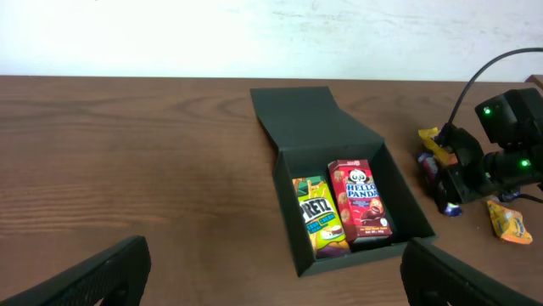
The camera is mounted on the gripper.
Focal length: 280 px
How far off is the lime-green Pretz packet from whoever took this picture in inches?
17.6 inches
What's the actual width across the box at [317, 136] in inches?
8.3 inches
